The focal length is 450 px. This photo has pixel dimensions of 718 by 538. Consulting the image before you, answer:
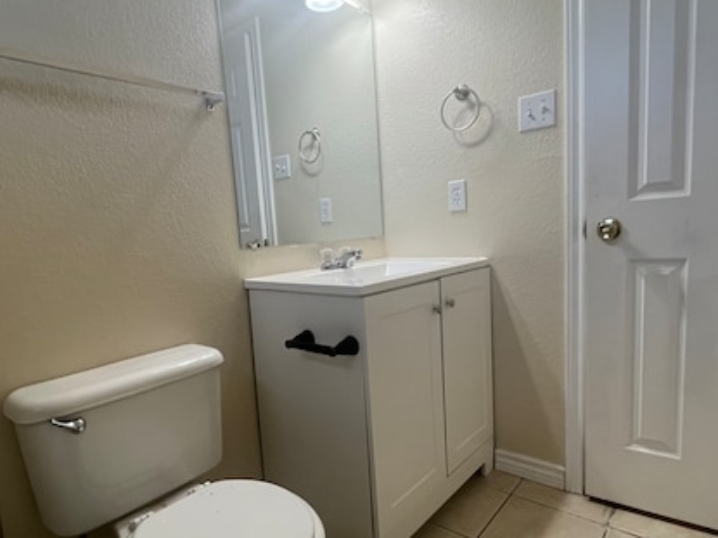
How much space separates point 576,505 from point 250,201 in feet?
4.71

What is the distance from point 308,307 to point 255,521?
0.52 metres

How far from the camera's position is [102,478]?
894 mm

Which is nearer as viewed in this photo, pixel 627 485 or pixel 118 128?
pixel 118 128

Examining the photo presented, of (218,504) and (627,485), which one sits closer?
(218,504)

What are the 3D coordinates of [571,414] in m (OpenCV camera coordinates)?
(0.69, 0.48, 1.49)

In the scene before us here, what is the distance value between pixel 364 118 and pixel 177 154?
0.83m

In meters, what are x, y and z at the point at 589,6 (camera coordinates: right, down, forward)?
(0.64, -0.74, 1.34)

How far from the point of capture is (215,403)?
1103mm

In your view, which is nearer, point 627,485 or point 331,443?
point 331,443

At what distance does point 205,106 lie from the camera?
1266 mm

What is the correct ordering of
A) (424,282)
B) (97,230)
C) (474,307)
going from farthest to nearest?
1. (474,307)
2. (424,282)
3. (97,230)

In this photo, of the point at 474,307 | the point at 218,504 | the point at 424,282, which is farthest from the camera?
the point at 474,307

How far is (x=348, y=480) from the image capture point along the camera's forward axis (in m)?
1.15

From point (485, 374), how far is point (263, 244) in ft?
2.90

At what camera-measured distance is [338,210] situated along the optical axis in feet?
5.64

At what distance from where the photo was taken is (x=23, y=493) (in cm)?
92

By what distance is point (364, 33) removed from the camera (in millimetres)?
1794

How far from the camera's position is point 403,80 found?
1741 mm

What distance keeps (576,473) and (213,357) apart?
125 cm

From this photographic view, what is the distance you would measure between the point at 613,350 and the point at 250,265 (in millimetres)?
1141

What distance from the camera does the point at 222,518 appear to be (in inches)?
31.8

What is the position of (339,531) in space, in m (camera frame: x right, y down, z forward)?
(-0.06, 0.73, 1.21)
